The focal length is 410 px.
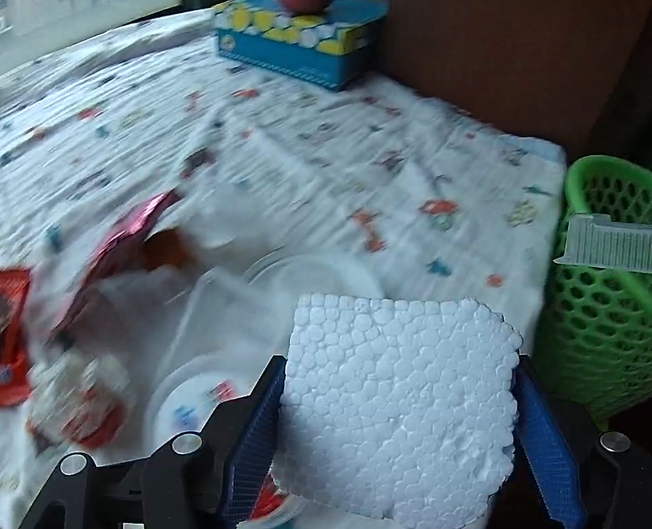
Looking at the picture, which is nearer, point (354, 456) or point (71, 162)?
point (354, 456)

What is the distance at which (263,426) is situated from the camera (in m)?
0.091

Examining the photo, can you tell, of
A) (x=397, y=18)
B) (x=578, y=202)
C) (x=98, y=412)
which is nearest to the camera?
(x=98, y=412)

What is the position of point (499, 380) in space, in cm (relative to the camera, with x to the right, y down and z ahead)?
(4.2, 2.9, 9.3)

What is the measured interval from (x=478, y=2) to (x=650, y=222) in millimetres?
348

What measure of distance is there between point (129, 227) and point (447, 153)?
322mm

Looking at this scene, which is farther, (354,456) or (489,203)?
(489,203)

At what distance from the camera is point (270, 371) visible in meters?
0.105

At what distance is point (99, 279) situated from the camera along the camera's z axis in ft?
0.717

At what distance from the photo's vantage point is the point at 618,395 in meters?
0.320

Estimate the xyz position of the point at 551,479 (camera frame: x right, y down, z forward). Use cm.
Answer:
(4.4, 4.5, 6.7)

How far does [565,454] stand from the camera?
6.4 cm

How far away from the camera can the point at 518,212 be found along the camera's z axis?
358 millimetres

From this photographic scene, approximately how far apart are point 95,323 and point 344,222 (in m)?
0.211

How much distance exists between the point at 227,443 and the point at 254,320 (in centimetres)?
17.8

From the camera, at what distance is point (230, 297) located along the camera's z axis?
0.223 metres

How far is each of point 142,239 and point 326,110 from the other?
0.938 ft

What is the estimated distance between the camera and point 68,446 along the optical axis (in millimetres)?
195

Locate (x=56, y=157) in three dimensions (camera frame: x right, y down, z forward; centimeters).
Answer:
(-30.0, -11.1, 37.2)

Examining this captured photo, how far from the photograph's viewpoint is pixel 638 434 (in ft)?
2.594

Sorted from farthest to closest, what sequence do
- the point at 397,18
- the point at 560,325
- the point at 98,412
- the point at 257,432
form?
1. the point at 397,18
2. the point at 560,325
3. the point at 98,412
4. the point at 257,432

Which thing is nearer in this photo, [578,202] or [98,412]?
[98,412]

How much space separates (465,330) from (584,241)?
0.465ft
